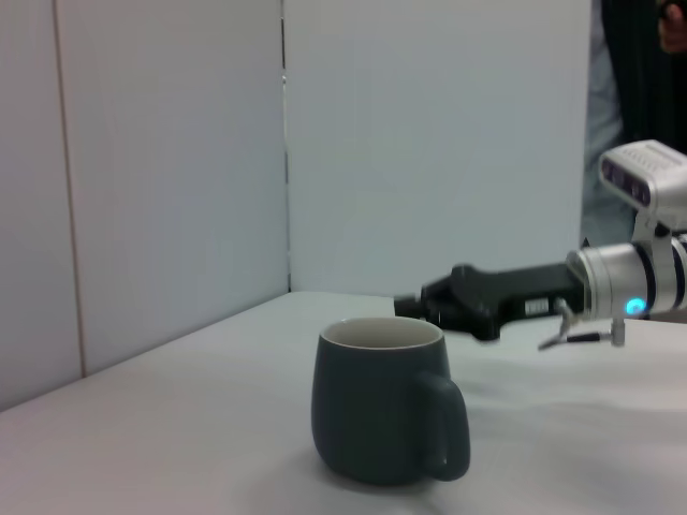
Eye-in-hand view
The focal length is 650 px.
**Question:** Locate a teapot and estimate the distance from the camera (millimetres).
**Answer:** I don't see the teapot anywhere in the frame.

